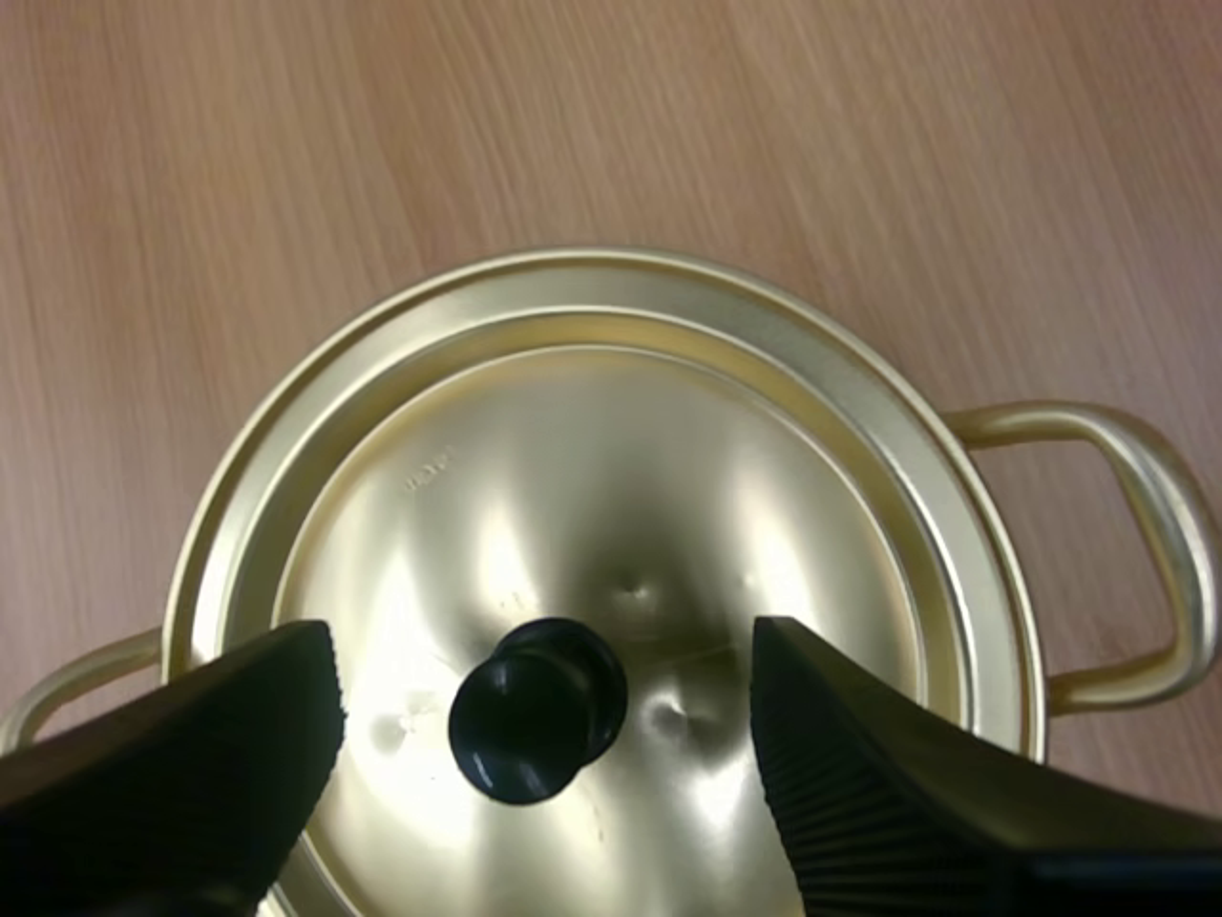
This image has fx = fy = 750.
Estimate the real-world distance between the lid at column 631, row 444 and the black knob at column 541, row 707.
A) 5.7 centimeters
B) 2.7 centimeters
A) 5.7 centimeters
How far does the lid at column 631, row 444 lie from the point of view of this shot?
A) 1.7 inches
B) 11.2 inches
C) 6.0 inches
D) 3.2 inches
C) 6.0 inches
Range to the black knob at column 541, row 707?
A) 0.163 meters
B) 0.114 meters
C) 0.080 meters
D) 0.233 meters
B) 0.114 meters
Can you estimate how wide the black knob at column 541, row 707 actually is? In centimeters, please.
2.3 centimeters
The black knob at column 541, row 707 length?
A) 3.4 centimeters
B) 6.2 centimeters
A) 3.4 centimeters
